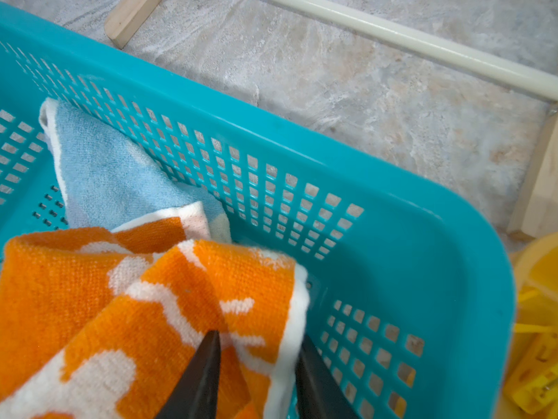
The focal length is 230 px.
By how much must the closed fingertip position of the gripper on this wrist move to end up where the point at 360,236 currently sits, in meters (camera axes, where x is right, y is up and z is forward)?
(0.048, 0.037, 0.031)

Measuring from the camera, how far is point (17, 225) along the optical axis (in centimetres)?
20.3

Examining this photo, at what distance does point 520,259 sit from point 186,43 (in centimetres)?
31.8

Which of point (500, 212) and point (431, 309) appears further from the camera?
point (500, 212)

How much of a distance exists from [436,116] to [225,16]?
0.237 m

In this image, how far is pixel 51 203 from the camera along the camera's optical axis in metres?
0.207

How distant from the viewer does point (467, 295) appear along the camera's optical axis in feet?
0.282

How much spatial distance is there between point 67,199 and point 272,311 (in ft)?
0.498

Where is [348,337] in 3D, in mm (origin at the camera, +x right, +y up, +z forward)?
(41, -72, 144)

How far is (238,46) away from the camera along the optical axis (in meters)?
0.246

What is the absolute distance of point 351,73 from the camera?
0.235 m

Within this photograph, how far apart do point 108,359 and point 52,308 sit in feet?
0.107

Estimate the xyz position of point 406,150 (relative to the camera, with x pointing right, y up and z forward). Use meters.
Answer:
(0.111, 0.048, 0.215)

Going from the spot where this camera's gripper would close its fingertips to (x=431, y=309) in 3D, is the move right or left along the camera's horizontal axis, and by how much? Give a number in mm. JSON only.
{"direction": "right", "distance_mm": 66}

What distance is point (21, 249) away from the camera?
0.290 feet

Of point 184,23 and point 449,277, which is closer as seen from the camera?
point 449,277

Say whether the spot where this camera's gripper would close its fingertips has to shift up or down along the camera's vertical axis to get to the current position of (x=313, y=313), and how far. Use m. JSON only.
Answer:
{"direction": "down", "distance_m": 0.023}

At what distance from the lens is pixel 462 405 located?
0.078 metres

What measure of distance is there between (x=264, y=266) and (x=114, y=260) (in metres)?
0.069

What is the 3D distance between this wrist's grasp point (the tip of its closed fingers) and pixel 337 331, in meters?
0.075

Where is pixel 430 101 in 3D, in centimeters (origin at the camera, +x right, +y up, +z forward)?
(13.8, 9.2, 22.5)

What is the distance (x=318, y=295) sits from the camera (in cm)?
18.4

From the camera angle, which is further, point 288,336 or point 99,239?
point 99,239

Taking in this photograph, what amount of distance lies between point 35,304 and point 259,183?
0.355 ft

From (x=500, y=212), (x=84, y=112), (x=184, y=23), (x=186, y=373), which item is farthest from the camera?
(x=184, y=23)

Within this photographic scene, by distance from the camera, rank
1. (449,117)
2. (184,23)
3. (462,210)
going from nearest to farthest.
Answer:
(462,210) < (449,117) < (184,23)

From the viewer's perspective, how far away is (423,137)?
21.7 centimetres
